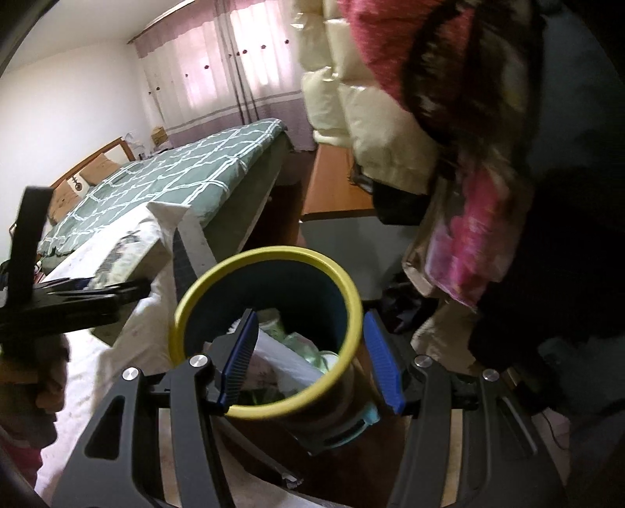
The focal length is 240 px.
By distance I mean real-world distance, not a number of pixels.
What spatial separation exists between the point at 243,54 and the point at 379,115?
302.1cm

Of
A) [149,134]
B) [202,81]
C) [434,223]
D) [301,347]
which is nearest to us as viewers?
[434,223]

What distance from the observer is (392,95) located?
0.162 m

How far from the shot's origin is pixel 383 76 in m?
0.149

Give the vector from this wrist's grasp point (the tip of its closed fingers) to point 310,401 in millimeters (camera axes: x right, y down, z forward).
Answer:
(-1, 90, 51)

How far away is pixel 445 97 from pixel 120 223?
0.571 meters

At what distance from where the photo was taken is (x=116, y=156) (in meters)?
2.062

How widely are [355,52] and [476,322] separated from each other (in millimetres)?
388

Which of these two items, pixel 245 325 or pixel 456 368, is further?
pixel 456 368

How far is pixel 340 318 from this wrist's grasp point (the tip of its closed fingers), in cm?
19.6

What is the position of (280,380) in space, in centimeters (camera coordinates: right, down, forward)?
(-4.1, 17.3, 30.0)

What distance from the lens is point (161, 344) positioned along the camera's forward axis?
0.200 meters

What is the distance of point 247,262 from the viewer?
34.5 centimetres

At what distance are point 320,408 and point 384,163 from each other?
0.425 m

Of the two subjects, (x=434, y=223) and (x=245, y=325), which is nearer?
(x=245, y=325)

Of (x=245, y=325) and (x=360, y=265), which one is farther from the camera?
(x=360, y=265)

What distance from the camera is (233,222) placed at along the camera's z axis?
1.119m

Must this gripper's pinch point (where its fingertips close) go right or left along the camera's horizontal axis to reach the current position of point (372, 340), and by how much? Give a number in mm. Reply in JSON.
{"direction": "right", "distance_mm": 28}

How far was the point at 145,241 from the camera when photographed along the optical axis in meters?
0.346

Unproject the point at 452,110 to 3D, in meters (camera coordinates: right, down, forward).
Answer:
(0.116, -0.118, 0.144)

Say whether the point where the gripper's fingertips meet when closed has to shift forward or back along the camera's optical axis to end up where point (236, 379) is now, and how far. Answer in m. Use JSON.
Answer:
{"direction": "back", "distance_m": 0.053}

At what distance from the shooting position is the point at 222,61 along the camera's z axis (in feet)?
6.832

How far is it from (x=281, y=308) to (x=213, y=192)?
75.6 centimetres

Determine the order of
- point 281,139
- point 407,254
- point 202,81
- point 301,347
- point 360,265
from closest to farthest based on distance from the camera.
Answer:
1. point 407,254
2. point 301,347
3. point 360,265
4. point 281,139
5. point 202,81

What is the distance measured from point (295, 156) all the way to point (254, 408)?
290.2 cm

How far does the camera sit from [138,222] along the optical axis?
382 mm

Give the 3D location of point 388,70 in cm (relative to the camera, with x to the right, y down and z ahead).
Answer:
(6.2, -14.6, 14.0)
